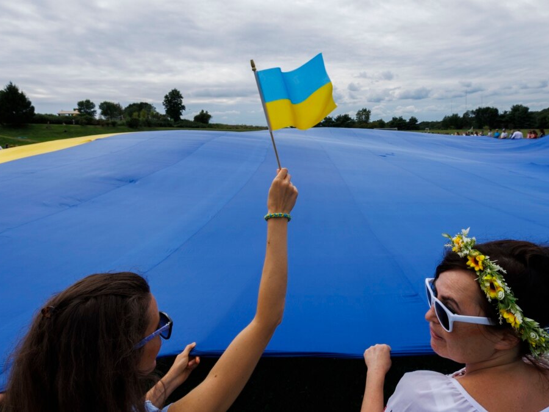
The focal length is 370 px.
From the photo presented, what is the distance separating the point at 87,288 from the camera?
0.98 meters

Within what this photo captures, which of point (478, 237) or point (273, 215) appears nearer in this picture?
point (273, 215)

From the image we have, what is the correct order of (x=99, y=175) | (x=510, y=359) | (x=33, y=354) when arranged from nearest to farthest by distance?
(x=33, y=354)
(x=510, y=359)
(x=99, y=175)

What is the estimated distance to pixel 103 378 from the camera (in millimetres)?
899

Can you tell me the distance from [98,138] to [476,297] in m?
7.96

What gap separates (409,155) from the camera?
7638 mm

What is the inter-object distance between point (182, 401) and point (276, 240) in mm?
522

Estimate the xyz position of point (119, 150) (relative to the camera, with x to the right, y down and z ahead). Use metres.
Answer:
(-2.35, -0.85, 5.86)

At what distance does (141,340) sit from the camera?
1009mm

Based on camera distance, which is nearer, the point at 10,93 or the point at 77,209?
the point at 77,209

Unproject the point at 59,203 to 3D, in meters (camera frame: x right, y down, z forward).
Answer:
(-2.19, -0.03, 3.97)

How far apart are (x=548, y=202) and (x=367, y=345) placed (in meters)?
3.72

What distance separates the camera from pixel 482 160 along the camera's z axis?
8184 mm

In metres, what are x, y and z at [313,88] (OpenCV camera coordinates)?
(0.23, -0.69, 2.19)

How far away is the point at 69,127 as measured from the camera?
43.6 m

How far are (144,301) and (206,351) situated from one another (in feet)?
4.20

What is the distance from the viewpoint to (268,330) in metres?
1.11

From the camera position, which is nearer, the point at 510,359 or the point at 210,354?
the point at 510,359

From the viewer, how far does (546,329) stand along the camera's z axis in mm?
1061

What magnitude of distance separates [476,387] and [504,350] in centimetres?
16

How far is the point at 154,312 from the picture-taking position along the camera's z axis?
1084 mm

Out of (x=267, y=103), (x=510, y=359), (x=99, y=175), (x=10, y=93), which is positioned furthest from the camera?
(x=10, y=93)

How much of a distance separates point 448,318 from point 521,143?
38.3ft
